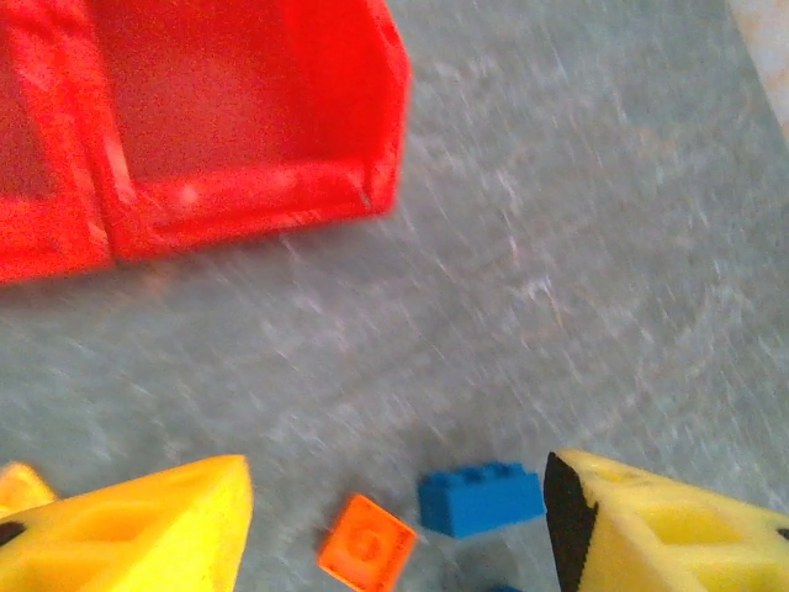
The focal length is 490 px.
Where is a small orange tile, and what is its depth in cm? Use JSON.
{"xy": [365, 544], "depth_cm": 20.4}
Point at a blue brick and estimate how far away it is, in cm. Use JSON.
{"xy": [480, 497], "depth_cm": 20.6}
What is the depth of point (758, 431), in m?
0.335
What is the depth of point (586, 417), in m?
0.280
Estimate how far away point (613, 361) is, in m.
0.299
